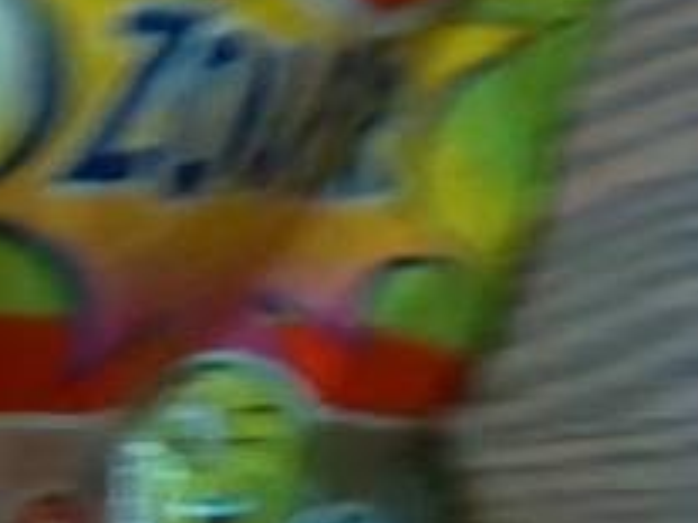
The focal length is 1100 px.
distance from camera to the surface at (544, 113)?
12.3 centimeters
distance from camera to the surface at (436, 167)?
12.3 centimeters
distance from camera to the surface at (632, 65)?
12.0 centimeters
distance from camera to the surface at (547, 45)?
12.3 centimeters
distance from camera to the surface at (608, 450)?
11.7 centimeters
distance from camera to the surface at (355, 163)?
12.3 centimeters
